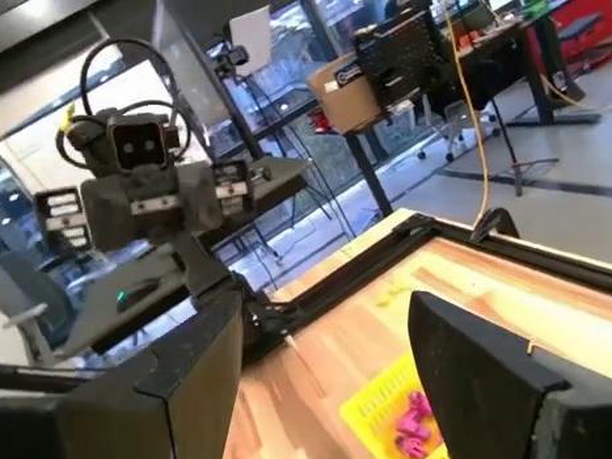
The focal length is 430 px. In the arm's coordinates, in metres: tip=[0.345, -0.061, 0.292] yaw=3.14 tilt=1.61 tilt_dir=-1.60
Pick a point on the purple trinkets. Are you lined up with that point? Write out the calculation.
Purple trinkets: pixel (412, 420)
Where the gripper would land, going straight down: below the image
Error right in the image ~ -0.026 m
Error up in the image ~ 0.244 m
Image right, in the arm's axes = (cos(yaw), sin(yaw)) = (cos(3.14), sin(3.14)) = (-1.000, 0.002)
Image up, in the arm's axes = (-sin(yaw), cos(yaw)) = (-0.002, -1.000)
Move = error right * image right + error up * image up = -0.026 * (-1.000, 0.002) + 0.244 * (-0.002, -1.000) = (0.026, -0.244) m
Goal = tip + move = (0.345, -0.061) + (0.026, -0.244) = (0.371, -0.305) m
Length of the move = sqrt(0.026**2 + (-0.244)**2) = 0.245 m
Lined up (within 0.02 m)? 0.245 >= 0.02, so no
